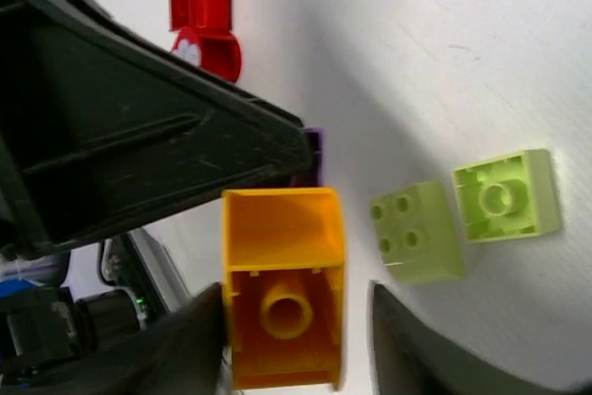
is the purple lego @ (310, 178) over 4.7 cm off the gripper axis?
No.
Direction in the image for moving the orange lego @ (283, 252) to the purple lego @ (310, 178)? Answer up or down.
Up.
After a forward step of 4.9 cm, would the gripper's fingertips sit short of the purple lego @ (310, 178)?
No.
